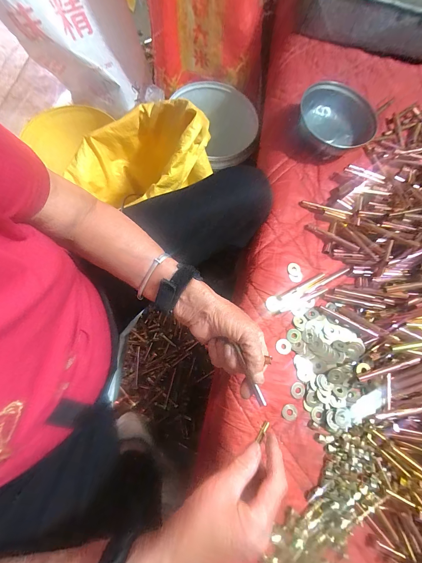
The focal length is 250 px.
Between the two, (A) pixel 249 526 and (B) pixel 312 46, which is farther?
(B) pixel 312 46

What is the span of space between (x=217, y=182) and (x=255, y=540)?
419mm

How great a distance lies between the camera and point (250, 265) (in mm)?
414

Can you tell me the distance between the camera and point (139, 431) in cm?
64.5

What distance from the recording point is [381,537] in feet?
1.067

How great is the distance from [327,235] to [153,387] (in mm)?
559

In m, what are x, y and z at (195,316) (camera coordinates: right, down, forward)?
(-0.018, 0.042, 0.302)

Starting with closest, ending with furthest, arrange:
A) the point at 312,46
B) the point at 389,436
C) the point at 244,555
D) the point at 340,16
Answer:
the point at 244,555 → the point at 389,436 → the point at 340,16 → the point at 312,46

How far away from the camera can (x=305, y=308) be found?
1.294ft

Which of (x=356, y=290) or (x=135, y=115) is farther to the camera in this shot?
(x=135, y=115)

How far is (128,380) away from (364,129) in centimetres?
78.7

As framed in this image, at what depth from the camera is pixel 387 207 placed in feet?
1.369

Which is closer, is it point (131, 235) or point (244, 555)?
point (244, 555)

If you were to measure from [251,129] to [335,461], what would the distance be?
894mm

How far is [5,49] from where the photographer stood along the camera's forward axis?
1.210 meters

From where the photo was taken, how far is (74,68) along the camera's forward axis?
0.749 m

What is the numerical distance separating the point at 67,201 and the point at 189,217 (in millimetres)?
186

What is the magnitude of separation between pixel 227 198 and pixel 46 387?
1.132 feet

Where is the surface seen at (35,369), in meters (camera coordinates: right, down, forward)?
(-0.169, 0.085, 0.242)

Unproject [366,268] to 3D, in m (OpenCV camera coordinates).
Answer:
(0.255, -0.021, 0.412)

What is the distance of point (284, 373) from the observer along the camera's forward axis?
0.367 meters

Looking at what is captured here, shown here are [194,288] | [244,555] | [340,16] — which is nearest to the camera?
[244,555]

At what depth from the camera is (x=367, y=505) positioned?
329 mm
